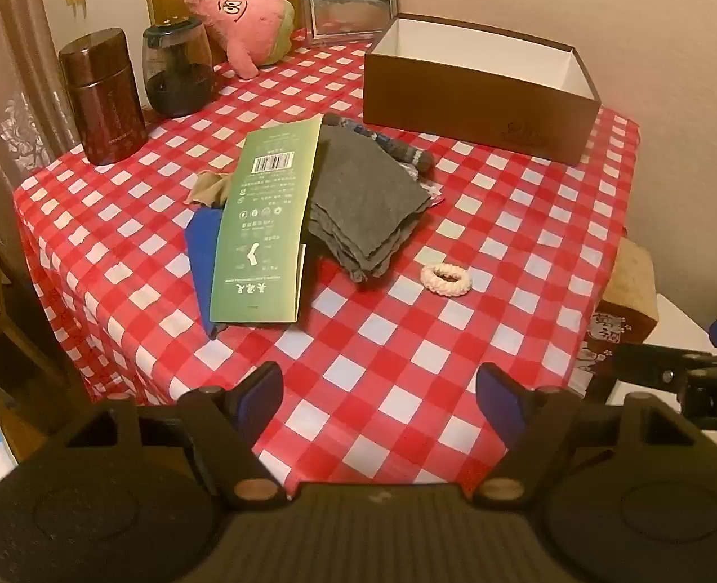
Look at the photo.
- measured distance the pink plush toy near 248,21 to the beige stocking near 211,187: 41.7 cm
- measured distance the patterned sock near 391,145 to pixel 41,426: 128.9 cm
- measured distance the blue cloth near 201,254 to the brown canister near 104,97: 32.0 cm
- measured distance pixel 684,297 to the green sock package near 265,215: 103.5 cm
- measured distance the cream hair scrunchie near 446,280 to the open brown box near 481,85: 28.6 cm
- measured distance pixel 268,191 to pixel 308,443: 23.5 cm
- measured depth of the beige stocking near 211,187: 44.3 cm
